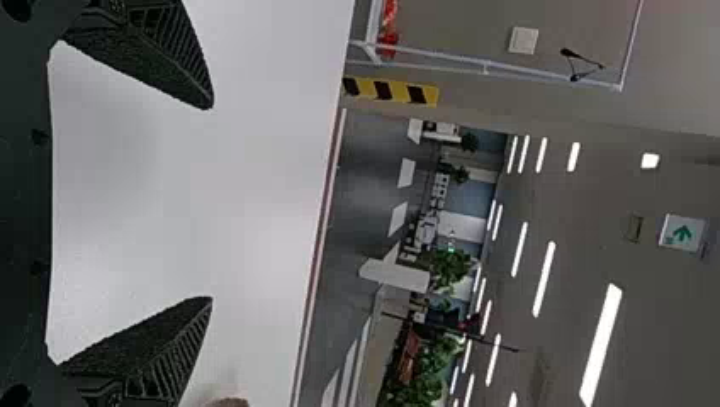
Is pixel [360, 55] less than 5 metres from the camera? (yes/no) Yes
Is pixel [420, 353] less than 7 metres from the camera? (yes/no) No
Is pixel [374, 44] less than 3 metres from the camera? (yes/no) Yes
Is pixel [398, 219] less than 20 metres from the camera? (yes/no) Yes
